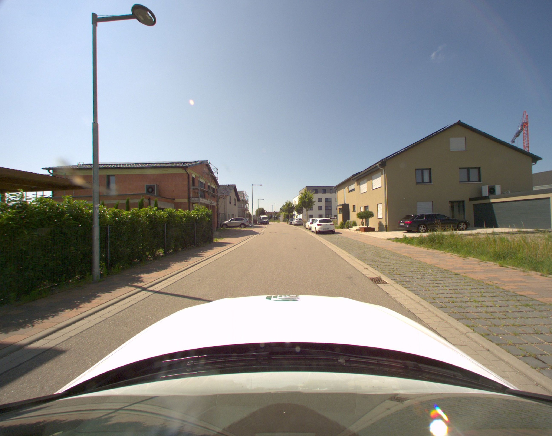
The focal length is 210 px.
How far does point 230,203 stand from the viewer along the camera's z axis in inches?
1445

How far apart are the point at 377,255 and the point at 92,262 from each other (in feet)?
29.6

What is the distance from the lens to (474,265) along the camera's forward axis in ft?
19.2

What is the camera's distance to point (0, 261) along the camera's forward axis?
360 cm

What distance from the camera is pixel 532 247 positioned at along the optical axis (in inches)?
235

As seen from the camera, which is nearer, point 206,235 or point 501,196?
point 206,235

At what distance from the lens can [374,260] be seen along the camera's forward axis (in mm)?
7261

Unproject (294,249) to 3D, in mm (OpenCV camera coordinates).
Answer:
(744, 1585, 10251)

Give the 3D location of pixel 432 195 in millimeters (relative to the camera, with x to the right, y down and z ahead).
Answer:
(13392, -1875, 18077)

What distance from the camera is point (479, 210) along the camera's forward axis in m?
17.3

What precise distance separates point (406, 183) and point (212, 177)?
19.8 meters

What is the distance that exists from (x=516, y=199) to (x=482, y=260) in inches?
532

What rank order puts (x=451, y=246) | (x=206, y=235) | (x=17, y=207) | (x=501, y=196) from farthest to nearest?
(x=501, y=196)
(x=206, y=235)
(x=451, y=246)
(x=17, y=207)

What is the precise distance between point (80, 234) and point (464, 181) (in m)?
25.0

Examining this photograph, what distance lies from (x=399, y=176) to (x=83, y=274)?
813 inches

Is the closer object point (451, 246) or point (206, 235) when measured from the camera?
point (451, 246)

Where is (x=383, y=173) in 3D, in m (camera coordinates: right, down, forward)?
(9.28, -3.78, 18.44)

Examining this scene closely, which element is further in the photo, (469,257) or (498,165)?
(498,165)

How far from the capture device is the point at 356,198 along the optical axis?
25025mm

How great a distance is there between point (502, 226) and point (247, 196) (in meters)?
49.7

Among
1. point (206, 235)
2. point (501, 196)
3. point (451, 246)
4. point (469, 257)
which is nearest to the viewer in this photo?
point (469, 257)

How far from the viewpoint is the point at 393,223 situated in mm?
18013

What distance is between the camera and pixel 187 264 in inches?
260
